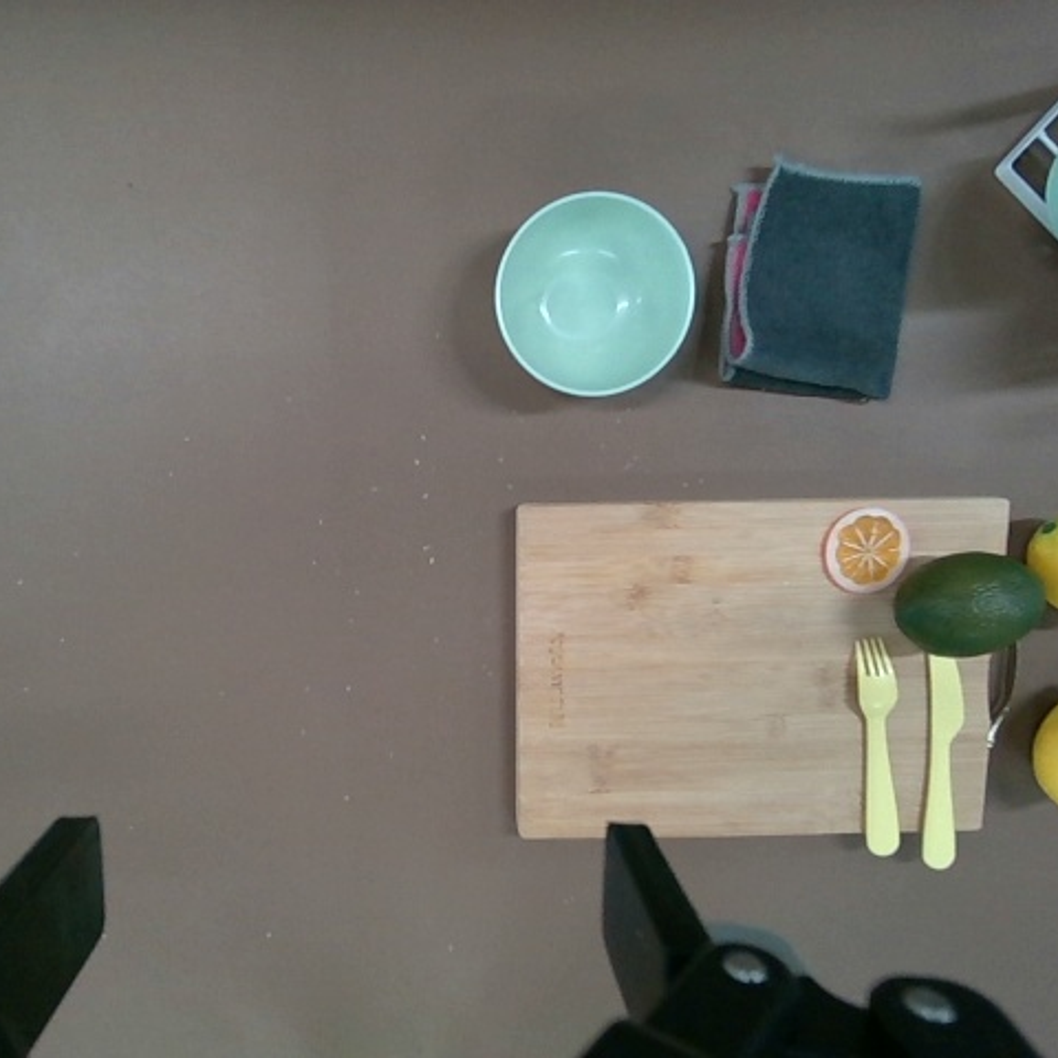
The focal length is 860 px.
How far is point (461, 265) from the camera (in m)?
0.562
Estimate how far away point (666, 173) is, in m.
0.551
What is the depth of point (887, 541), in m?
0.563
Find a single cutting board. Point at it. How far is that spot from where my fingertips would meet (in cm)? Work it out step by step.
Where the fingertips would meet: at (361, 843), depth ≈ 16.4 cm
Single cutting board: at (699, 662), depth ≈ 58.2 cm
Ahead = object depth - fingertip depth = 58.2 - 16.4 = 41.8 cm
Right of the fingertips ≈ 20.3 cm
Down from the fingertips ≈ 2.9 cm
Straight-line distance = sqrt(ahead^2 + right^2 + down^2) = sqrt(41.8^2 + 20.3^2 + 2.9^2) = 46.6 cm
